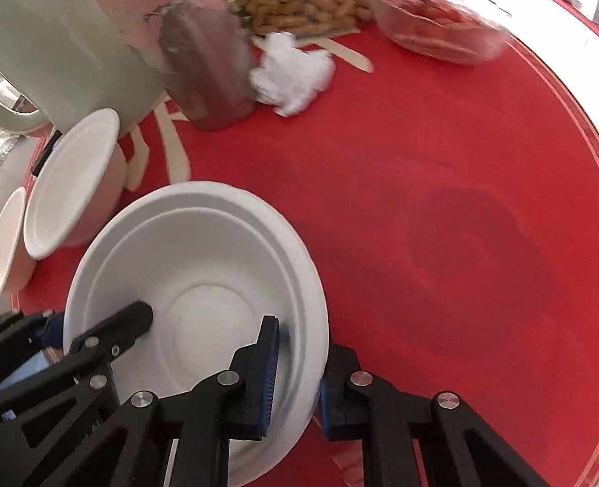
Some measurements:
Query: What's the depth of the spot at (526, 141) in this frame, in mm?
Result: I'd say 135 millimetres.
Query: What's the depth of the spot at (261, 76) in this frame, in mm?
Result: I'd say 161 millimetres.
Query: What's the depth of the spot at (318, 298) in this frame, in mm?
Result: I'd say 94 millimetres.
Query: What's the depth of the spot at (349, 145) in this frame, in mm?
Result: I'd say 159 millimetres.
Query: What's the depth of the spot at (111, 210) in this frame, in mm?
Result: I'd say 174 millimetres.
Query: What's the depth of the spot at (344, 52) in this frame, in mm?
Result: I'd say 193 millimetres.
